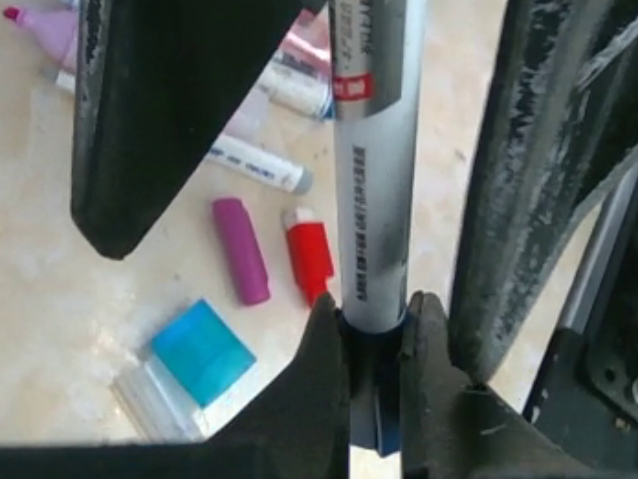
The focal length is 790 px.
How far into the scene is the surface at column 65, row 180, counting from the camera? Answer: 293 millimeters.
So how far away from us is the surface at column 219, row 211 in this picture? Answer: 310 millimeters.
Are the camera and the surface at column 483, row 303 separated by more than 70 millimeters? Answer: Yes.
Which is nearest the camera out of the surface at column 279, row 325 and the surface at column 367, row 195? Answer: The surface at column 367, row 195.
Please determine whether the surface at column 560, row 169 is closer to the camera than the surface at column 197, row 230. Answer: Yes.
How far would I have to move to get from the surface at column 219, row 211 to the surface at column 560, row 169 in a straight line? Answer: 228 millimeters.
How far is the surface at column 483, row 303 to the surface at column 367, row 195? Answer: 20 millimeters.
